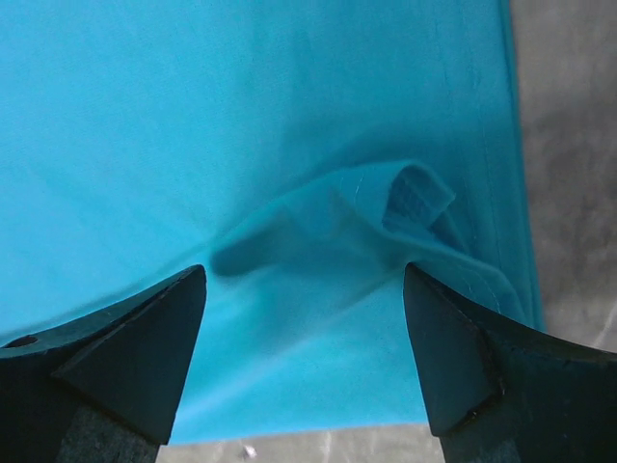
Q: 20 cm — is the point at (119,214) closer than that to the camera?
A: Yes.
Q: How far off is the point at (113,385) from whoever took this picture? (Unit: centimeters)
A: 8.3 cm.
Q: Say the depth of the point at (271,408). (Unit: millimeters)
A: 197 mm.
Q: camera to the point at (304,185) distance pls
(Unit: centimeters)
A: 14.2 cm.
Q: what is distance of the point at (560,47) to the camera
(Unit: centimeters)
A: 10.8 cm.
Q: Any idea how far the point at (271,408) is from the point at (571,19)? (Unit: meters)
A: 0.202 m.
